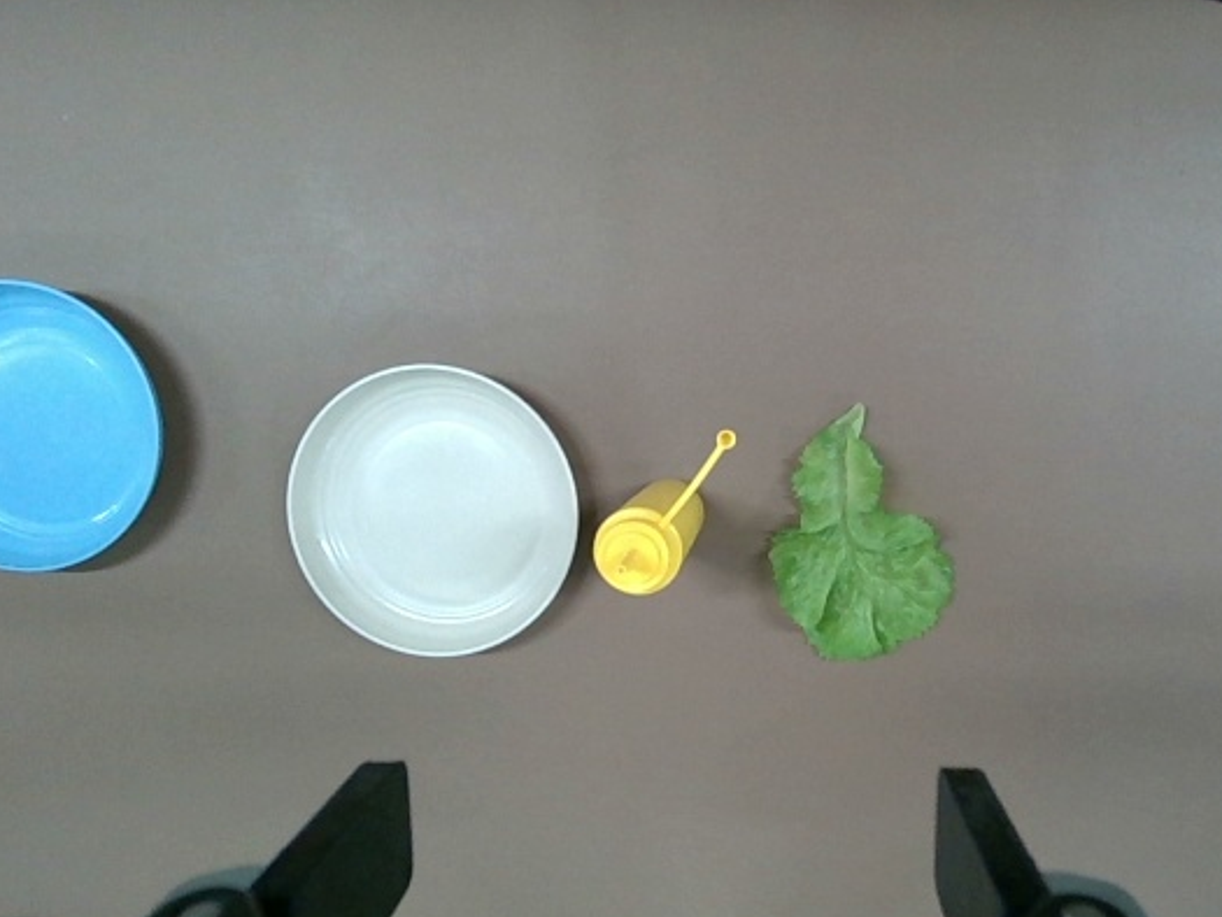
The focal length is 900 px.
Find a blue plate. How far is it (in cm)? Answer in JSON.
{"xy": [75, 417], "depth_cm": 61.7}
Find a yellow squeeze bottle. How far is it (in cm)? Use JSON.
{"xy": [645, 541], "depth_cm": 46.6}
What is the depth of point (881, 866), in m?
0.64
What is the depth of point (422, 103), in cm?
59.7
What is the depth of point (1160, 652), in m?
0.62
